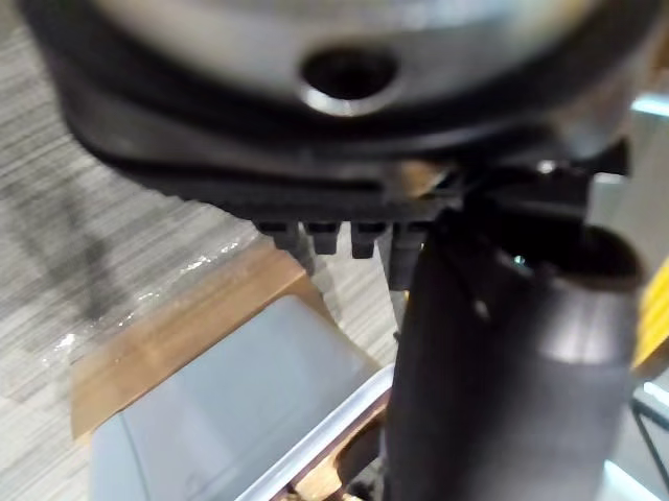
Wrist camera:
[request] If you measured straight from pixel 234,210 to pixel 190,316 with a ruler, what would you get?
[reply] 65.7 centimetres
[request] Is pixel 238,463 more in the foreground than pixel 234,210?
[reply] No
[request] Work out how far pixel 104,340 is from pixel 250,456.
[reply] 47.4 centimetres
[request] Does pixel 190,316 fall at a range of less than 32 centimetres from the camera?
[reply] No
